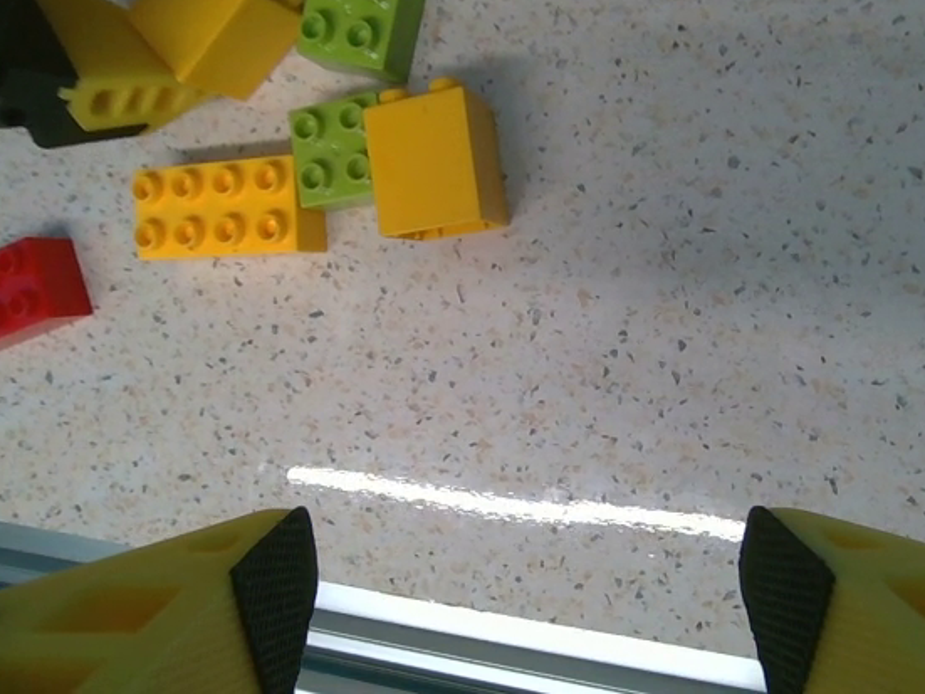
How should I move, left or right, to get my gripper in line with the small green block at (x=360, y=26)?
Left
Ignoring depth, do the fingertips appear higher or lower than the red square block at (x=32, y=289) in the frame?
Lower
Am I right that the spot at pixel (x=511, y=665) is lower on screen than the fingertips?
Yes
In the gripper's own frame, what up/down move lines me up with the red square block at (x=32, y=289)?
Down by 0.032 m
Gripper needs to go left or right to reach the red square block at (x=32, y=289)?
Left
